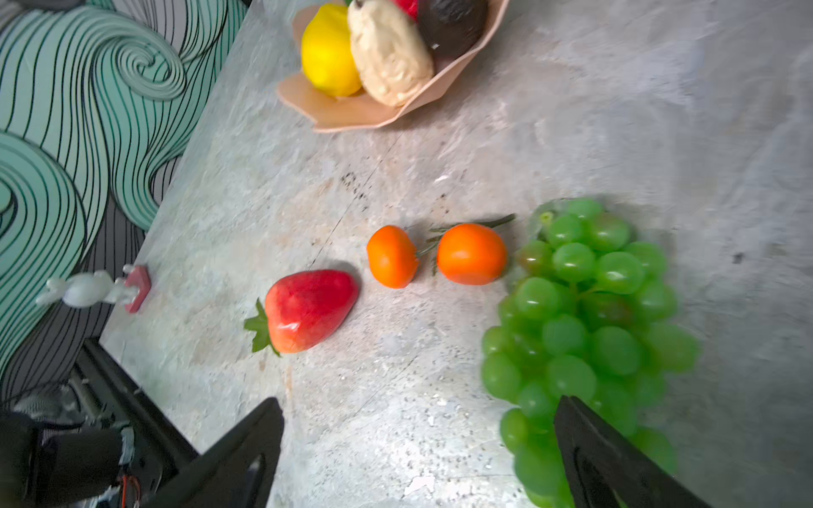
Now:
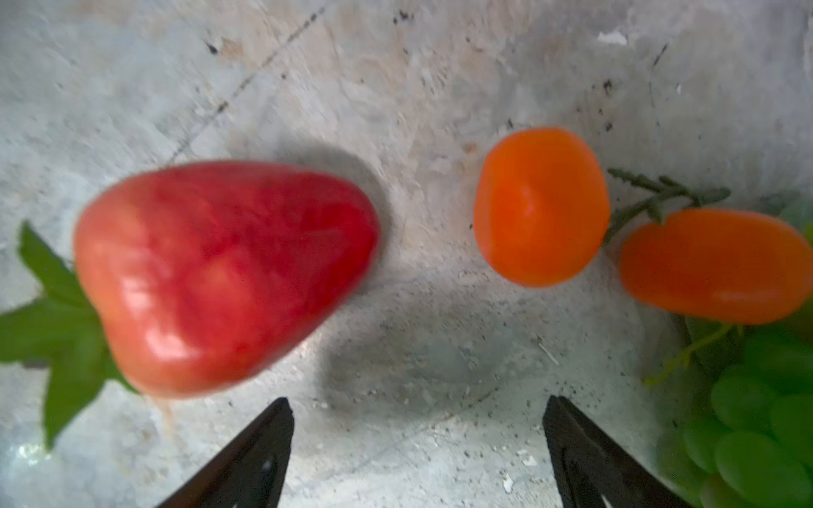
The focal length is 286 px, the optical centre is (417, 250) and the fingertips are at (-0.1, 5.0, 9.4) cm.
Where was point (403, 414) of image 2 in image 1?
[374, 378]
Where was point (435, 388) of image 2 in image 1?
[387, 361]
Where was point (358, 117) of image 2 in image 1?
[353, 247]
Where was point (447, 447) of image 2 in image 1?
[396, 396]
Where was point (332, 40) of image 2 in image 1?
[344, 225]
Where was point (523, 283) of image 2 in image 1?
[395, 288]
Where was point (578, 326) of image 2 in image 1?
[452, 310]
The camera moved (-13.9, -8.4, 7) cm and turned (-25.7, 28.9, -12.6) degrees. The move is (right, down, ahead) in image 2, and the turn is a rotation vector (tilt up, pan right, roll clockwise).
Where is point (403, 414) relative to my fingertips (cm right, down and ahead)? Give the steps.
Match in image 1: (374, 378)
Lens distortion: small
With the camera's turn undone = (374, 378) rotated by (25.7, -28.9, 12.6) degrees = (191, 222)
Parallax in x = 191 − 403 = -212 px
Pixels from centre = 191 − 417 = -226 px
Depth = (focal length × move right − pixels from centre × move ahead) ÷ parallax = (286 × (-13.9) − (-226) × 7) ÷ (-212) = (-3975.4 − (-1582)) ÷ (-212) = -2393.4 ÷ (-212) = 11.3 cm
Right of the camera ≈ -0.6 cm
Down from the camera ≈ 6.1 cm
From the fingertips = (right, down, depth) − fingertips = (-0.6, 6.1, 11.3) − (-0.1, 5.0, 9.4) = (-0.5, 1.1, 1.9) cm
Between the fingers? maybe
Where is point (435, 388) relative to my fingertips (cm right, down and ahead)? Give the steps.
Match in image 1: (387, 361)
Lens distortion: small
With the camera's turn undone = (387, 361) rotated by (25.7, -28.9, 12.6) degrees = (211, 206)
Parallax in x = 211 − 435 = -224 px
Pixels from centre = 211 − 417 = -206 px
Depth = (focal length × move right − pixels from centre × move ahead) ÷ parallax = (286 × (-13.9) − (-206) × 7) ÷ (-224) = (-3975.4 − (-1442)) ÷ (-224) = -2533.4 ÷ (-224) = 11.3 cm
Right of the camera ≈ 0.7 cm
Down from the camera ≈ 5.1 cm
From the fingertips = (right, down, depth) − fingertips = (0.7, 5.1, 11.3) − (-0.1, 5.0, 9.4) = (0.8, 0.1, 1.9) cm
Between the fingers? no
